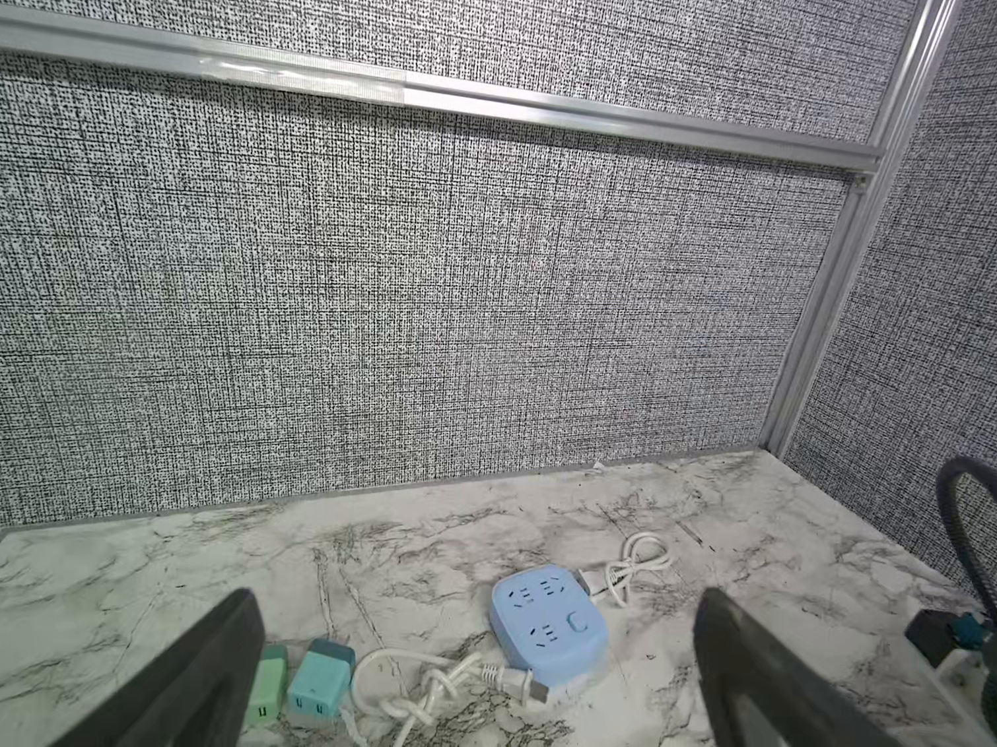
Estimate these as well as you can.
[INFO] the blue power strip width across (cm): 9.9
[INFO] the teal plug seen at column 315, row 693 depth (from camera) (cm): 34.9
